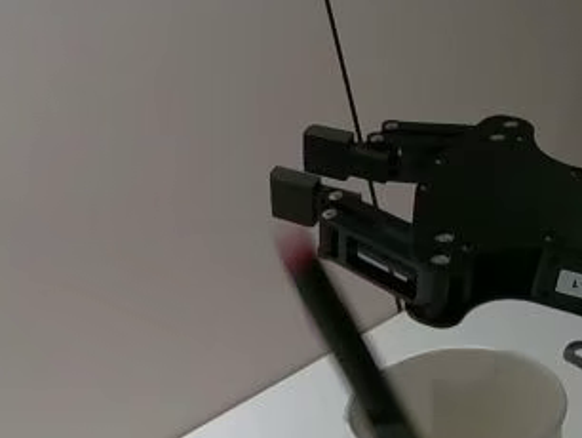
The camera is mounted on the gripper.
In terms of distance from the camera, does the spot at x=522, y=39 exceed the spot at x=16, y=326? yes
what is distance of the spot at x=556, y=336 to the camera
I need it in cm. 56.9 cm
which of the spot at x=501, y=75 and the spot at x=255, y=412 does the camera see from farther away the spot at x=501, y=75
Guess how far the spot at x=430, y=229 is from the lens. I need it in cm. 23.6 cm
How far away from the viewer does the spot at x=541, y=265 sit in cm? 23.0 cm
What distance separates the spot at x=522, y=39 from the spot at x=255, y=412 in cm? 39.6 cm
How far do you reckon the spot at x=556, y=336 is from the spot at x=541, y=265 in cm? 36.6 cm
